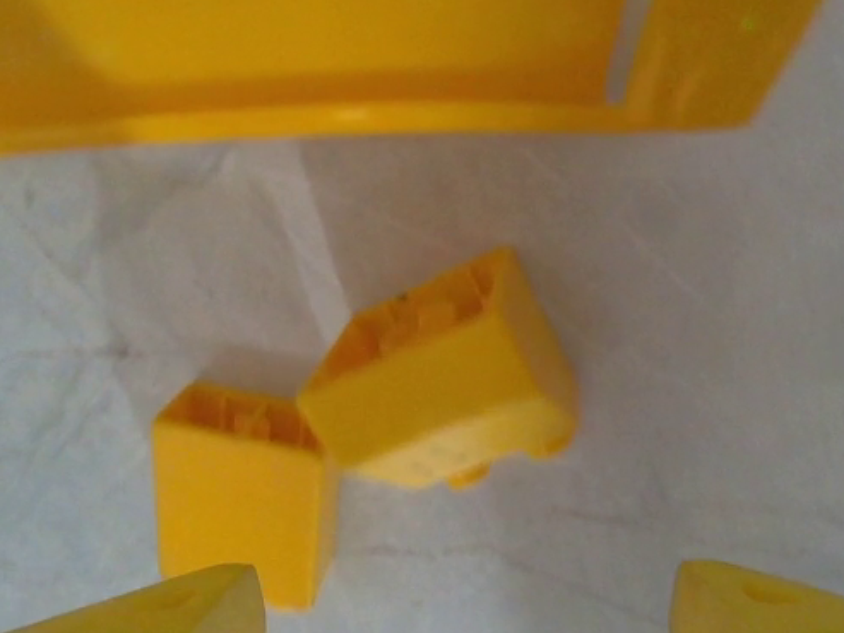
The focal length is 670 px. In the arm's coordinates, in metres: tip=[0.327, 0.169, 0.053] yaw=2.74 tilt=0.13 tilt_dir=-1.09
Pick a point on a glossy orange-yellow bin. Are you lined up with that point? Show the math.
Glossy orange-yellow bin: at (259, 19)
Going straight down, the gripper lands at: (480, 484)
Gap right in the image: about -0.019 m
Gap up in the image: about 0.072 m
Image right, in the arm's axes = (cos(yaw), sin(yaw)) = (cos(2.74), sin(2.74)) = (-0.920, 0.391)
Image up, in the arm's axes = (-sin(yaw), cos(yaw)) = (-0.391, -0.920)
Move = gap right * image right + gap up * image up = -0.019 * (-0.920, 0.391) + 0.072 * (-0.391, -0.920) = (-0.011, -0.074) m
Target = tip + move = (0.327, 0.169) + (-0.011, -0.074) = (0.316, 0.095) m
Distance to move = sqrt((-0.011)^2 + (-0.074)^2) = 0.075 m
Lined up (within 0.02 m)? 0.075 >= 0.02, so no
